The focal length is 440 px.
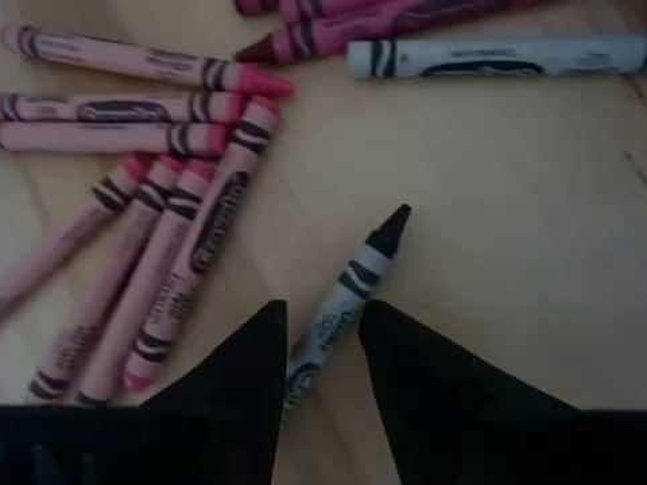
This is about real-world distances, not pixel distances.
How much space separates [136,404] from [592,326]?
11.5cm

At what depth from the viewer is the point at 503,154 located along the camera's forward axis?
0.354 ft

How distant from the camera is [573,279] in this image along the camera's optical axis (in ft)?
0.341

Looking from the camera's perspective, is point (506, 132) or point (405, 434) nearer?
point (405, 434)

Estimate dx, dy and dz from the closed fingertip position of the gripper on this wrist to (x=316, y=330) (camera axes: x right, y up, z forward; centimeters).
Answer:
(-0.4, -0.2, -0.3)

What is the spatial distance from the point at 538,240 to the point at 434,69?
48 mm

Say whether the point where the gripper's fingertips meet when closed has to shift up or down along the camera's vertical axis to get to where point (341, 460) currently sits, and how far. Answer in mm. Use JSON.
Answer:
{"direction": "down", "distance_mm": 34}

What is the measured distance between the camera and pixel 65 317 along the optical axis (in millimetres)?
119

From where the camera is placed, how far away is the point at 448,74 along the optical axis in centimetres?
10.9

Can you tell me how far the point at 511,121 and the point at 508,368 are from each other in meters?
0.059

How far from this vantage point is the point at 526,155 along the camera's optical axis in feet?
0.352

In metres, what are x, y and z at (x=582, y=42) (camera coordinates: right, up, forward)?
(0.059, 0.045, 0.103)

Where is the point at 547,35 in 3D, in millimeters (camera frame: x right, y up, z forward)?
(54, 50, 109)

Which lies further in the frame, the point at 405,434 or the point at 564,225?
the point at 564,225

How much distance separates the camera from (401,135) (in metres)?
0.111

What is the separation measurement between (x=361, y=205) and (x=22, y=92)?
0.359 feet

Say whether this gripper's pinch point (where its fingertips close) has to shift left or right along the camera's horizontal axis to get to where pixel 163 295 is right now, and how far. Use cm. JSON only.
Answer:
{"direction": "left", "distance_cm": 4.4}

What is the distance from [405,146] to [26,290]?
4.51 inches

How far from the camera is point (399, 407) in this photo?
0.276 feet

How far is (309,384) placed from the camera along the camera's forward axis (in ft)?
0.354

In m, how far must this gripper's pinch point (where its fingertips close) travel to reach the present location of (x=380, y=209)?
0.031

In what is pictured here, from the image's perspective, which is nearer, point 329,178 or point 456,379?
point 456,379

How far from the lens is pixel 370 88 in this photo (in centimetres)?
11.3

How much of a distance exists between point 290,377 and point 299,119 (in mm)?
66

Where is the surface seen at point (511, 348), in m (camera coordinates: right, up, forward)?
(0.044, -0.025, 0.104)
